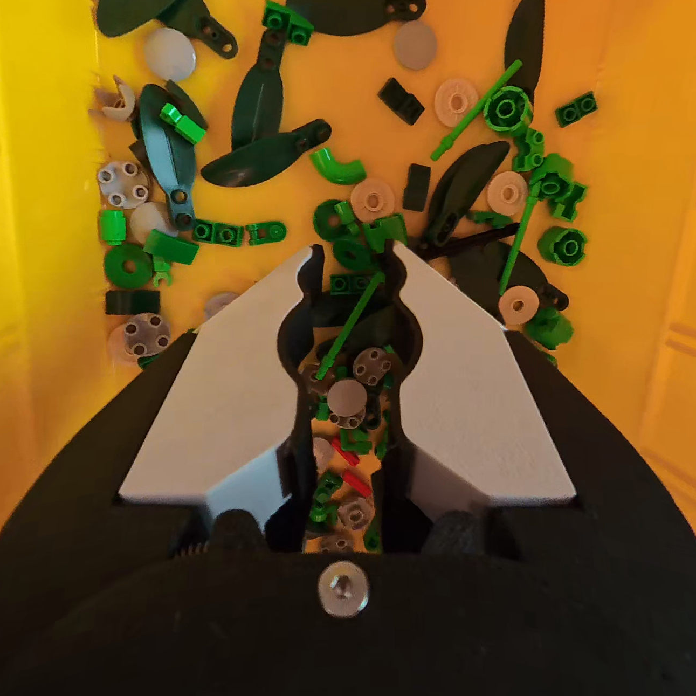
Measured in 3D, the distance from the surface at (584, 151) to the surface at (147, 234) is 17 cm.
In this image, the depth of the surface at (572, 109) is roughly 15 cm.
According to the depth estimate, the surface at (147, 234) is 15 cm from the camera.
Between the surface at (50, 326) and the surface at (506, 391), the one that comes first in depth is the surface at (506, 391).
